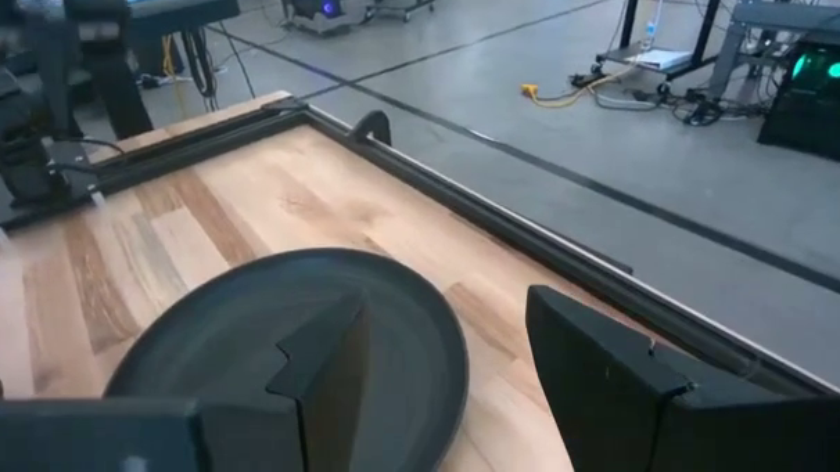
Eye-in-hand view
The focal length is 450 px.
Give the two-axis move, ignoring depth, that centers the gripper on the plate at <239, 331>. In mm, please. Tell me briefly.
Needs 150 mm to the left and 157 mm down to point at the plate at <239, 331>.
